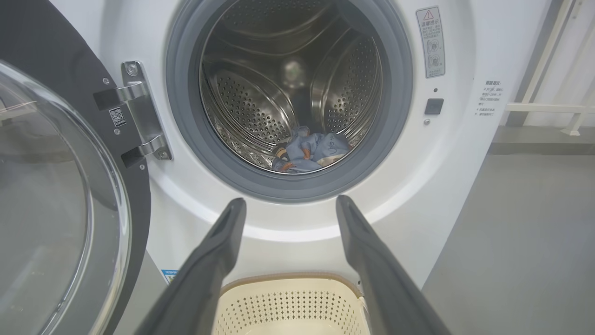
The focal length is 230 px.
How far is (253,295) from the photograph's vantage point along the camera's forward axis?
457mm

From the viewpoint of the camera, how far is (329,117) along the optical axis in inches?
26.48

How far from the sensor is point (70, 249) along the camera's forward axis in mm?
231

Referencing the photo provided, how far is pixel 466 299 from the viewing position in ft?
1.700

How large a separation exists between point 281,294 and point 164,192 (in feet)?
0.996

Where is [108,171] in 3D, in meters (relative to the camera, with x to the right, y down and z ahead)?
(-0.157, 0.007, 0.187)

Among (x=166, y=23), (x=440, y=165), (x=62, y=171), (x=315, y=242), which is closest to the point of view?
(x=62, y=171)

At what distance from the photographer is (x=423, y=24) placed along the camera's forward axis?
265 millimetres

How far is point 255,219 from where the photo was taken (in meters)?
0.420

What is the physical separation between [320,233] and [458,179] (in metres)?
0.246

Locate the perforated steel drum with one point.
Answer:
(250, 97)

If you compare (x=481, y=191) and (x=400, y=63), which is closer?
(x=400, y=63)

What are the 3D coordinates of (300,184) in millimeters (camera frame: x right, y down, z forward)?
(9, 37, 403)

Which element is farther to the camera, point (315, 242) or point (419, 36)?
point (315, 242)

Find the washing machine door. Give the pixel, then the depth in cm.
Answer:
(56, 196), 21.6 cm

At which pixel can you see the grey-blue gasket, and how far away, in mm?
(184,117), 320 mm

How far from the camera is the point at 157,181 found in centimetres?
35.9

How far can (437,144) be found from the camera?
0.338 m

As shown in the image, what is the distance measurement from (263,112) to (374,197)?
410 millimetres

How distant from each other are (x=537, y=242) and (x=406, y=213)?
0.608 m
